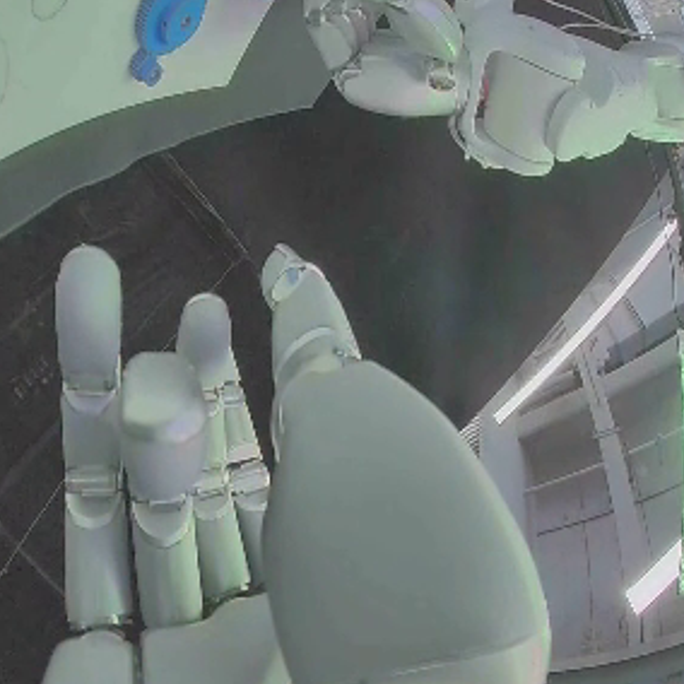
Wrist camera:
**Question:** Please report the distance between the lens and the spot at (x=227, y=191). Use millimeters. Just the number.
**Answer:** 879

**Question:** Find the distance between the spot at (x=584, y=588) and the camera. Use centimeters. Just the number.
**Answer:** 190.2

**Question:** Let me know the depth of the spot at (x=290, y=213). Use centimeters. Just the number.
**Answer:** 95.3

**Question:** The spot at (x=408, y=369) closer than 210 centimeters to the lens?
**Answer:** Yep.

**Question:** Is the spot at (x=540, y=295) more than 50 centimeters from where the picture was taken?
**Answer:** Yep.

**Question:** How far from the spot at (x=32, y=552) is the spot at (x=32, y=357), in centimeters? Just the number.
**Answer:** 31.9

